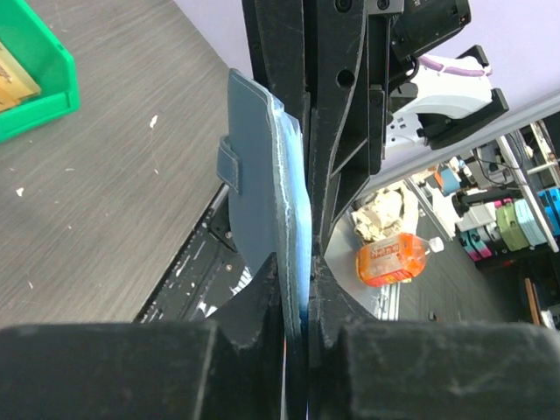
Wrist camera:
- Which is nearer to the camera, would you say: the surface at x=460, y=319 or the surface at x=507, y=69? Use a full sentence.
- In this photo, of the surface at x=460, y=319 and the surface at x=507, y=69, the one closer to the camera is the surface at x=507, y=69.
- How far does the camera sit from the surface at x=545, y=229? Roughly is fine. Use a full sentence.
- The range from the camera to the surface at x=545, y=229 is 94 centimetres.
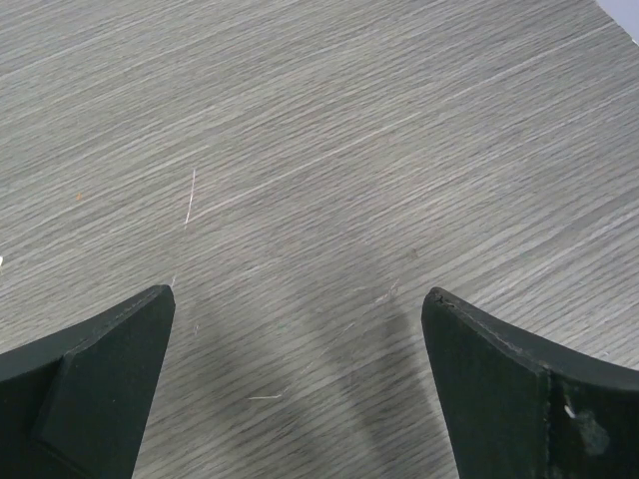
- Which is nearer to the camera, would you say: the surface at x=122, y=56 or the surface at x=329, y=195? Use a full sentence.
- In this photo, of the surface at x=122, y=56 and the surface at x=329, y=195, the one closer to the camera is the surface at x=329, y=195.
- How far does the camera sit from the surface at x=446, y=149? Roughly is fine. Use a full sentence.
- The range from the camera to the surface at x=446, y=149 is 21 centimetres.
